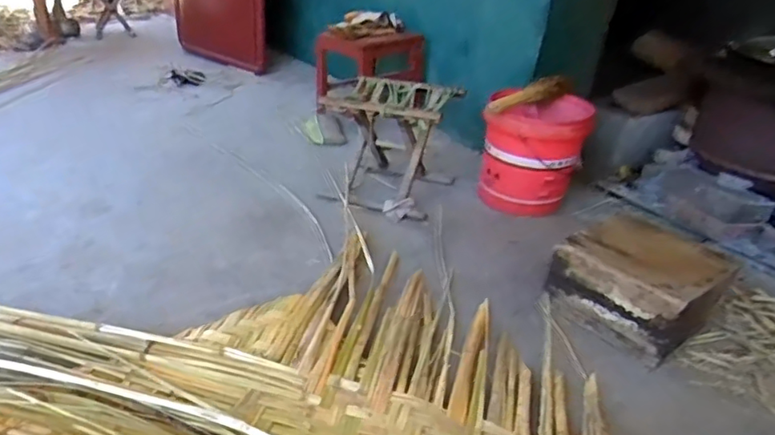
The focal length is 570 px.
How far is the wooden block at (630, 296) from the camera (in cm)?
111.4
